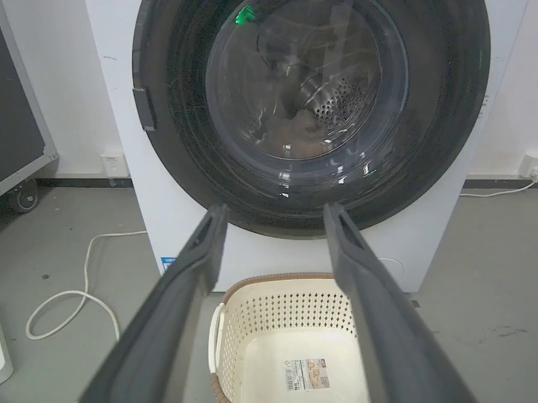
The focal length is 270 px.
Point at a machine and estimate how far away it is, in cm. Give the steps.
Location: (299, 104)
Opposite edges: (123, 146), (476, 146)
Span in the image = 476 - 123 = 353 px
Actual span ≈ 60.1 cm
Distance from the camera = focal length * actual span / span in the image = 270 * 60.1 / 353 = 46.0 cm
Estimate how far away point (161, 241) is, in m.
0.574
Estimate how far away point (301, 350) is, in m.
0.565
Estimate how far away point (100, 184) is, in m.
1.156
